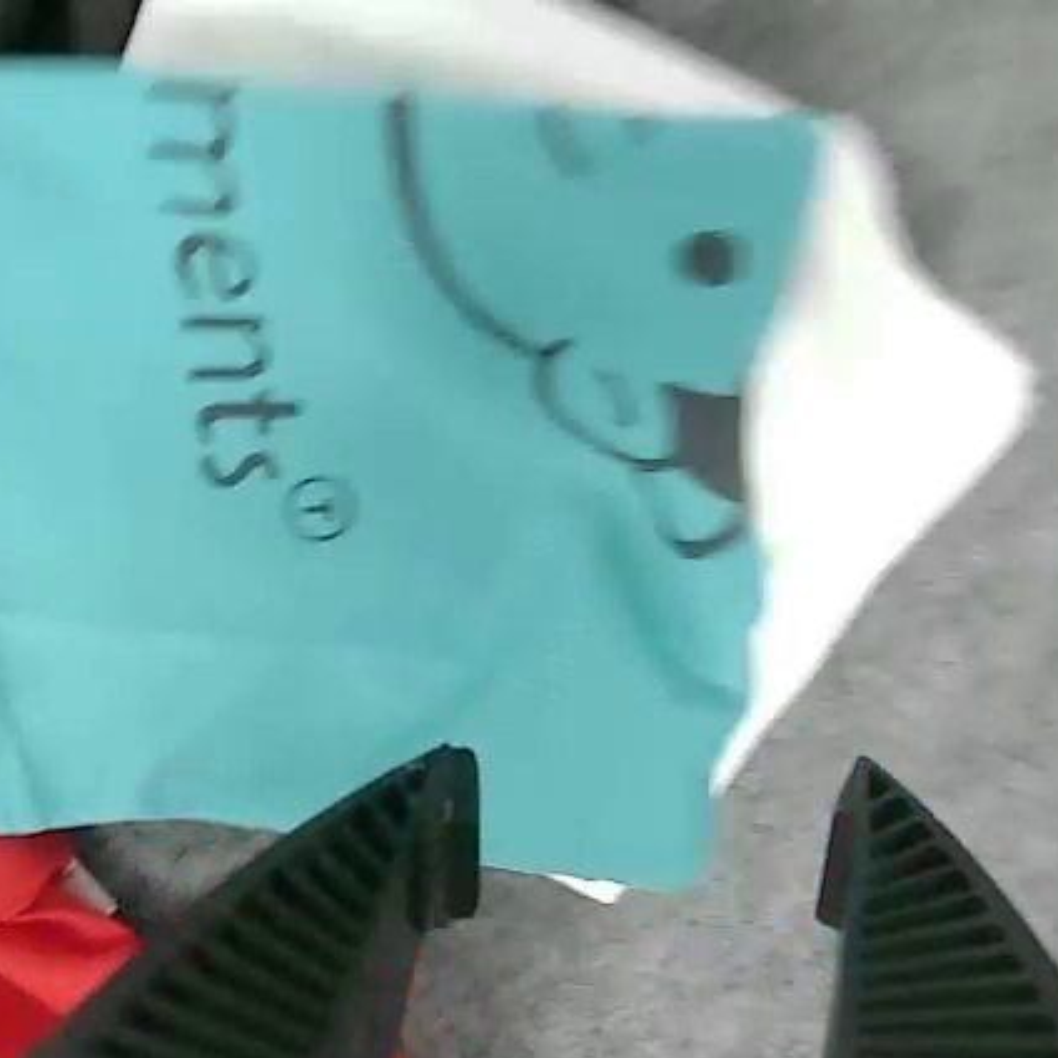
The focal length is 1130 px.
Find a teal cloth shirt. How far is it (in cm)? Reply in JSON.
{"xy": [280, 435], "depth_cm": 19.7}
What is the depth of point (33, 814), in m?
0.22
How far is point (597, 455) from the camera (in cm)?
19.5
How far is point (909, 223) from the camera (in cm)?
23.9
